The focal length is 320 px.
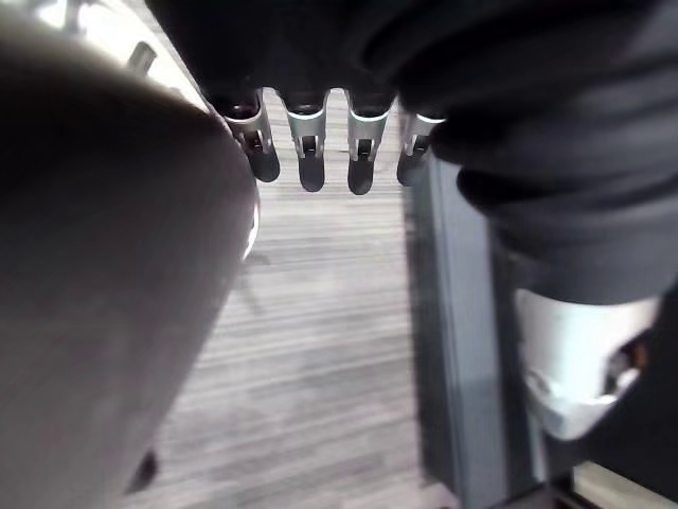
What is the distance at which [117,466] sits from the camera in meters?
0.07

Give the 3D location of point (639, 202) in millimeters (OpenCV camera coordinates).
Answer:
(54, -12, 60)

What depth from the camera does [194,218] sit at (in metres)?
0.09

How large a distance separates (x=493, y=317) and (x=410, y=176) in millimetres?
508

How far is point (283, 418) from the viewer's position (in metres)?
0.63

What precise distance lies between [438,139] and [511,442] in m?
0.70

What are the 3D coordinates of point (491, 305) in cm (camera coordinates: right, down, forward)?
(25.5, 7.5, 58.2)

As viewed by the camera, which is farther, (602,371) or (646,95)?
(602,371)

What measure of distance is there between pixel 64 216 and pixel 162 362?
4.2 centimetres

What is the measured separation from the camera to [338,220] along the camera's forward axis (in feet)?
2.25

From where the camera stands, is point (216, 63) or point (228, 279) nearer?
point (216, 63)

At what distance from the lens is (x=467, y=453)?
57.7 cm

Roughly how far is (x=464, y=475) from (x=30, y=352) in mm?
685

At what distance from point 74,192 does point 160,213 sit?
20mm

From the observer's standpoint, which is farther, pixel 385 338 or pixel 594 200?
pixel 385 338

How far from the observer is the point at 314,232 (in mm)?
666

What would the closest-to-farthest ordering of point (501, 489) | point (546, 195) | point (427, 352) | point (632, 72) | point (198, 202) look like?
point (632, 72) → point (546, 195) → point (198, 202) → point (501, 489) → point (427, 352)

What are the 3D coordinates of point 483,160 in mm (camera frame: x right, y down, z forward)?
(28, -21, 67)

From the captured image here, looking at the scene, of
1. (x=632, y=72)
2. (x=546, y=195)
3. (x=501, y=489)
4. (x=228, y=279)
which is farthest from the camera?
(x=501, y=489)

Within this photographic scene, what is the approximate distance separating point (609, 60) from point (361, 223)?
0.66m

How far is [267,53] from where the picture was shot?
0.235 ft

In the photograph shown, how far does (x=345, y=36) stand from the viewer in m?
0.06

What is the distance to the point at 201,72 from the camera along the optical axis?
80 millimetres
